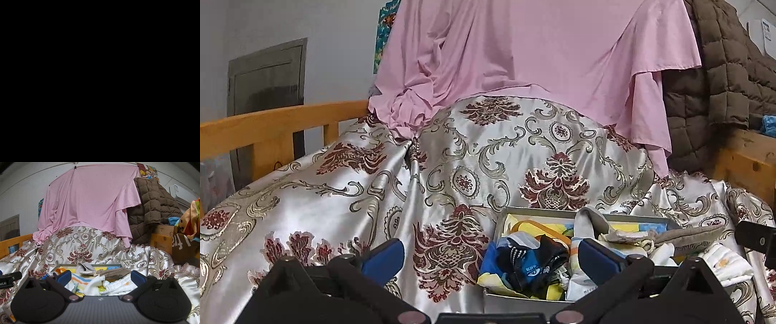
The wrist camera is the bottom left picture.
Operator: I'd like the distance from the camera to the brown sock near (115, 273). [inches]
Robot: I'd say 12.8 inches.
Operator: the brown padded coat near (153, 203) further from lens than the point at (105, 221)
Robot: No.
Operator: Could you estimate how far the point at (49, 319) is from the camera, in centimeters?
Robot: Looks like 3.1 centimeters.
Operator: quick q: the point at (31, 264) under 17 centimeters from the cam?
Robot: No.
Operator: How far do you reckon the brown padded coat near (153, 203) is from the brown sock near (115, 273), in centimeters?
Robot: Estimated: 56.0 centimeters.
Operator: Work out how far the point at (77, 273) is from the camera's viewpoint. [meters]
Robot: Somewhere near 0.380 meters.
